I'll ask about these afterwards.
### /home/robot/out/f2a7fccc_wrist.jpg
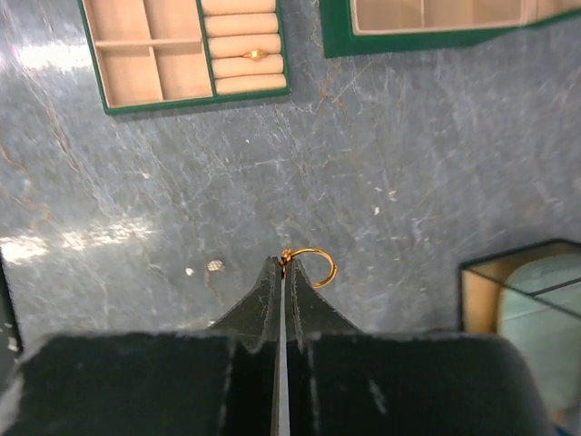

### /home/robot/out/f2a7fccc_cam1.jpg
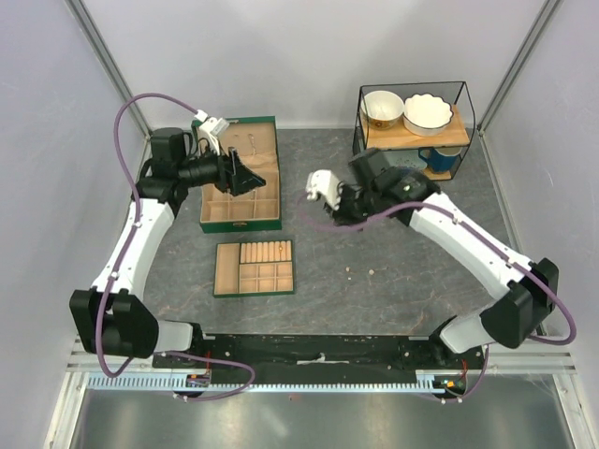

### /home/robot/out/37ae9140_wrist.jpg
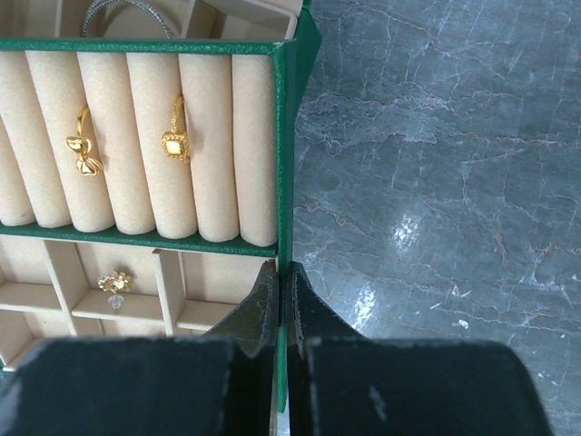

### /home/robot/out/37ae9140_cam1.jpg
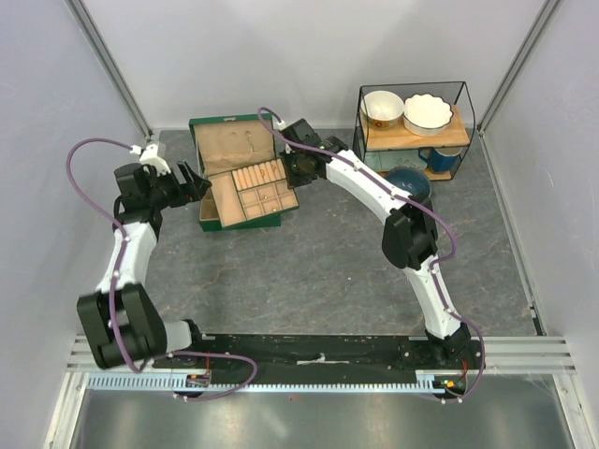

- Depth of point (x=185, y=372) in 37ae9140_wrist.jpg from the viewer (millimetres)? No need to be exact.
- About 32 mm
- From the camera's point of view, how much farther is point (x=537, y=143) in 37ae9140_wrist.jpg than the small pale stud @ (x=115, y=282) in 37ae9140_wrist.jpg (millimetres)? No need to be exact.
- About 56 mm
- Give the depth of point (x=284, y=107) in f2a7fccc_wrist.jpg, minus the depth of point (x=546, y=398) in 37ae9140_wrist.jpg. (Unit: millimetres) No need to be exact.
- 86 mm
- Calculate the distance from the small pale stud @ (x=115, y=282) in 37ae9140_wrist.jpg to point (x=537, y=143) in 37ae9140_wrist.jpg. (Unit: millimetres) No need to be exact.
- About 248 mm
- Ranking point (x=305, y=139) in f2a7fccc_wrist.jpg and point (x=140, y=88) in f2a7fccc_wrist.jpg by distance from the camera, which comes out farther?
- Point (x=305, y=139) in f2a7fccc_wrist.jpg
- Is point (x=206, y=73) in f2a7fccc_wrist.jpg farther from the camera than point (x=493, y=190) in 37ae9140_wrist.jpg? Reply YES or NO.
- YES
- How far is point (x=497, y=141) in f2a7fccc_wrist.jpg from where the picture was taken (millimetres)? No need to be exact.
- About 408 mm
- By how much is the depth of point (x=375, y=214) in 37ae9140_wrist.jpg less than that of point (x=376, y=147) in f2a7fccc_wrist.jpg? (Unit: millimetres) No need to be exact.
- 124 mm
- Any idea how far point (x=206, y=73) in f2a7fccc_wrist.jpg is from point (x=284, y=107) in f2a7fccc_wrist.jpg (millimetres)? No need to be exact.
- About 77 mm
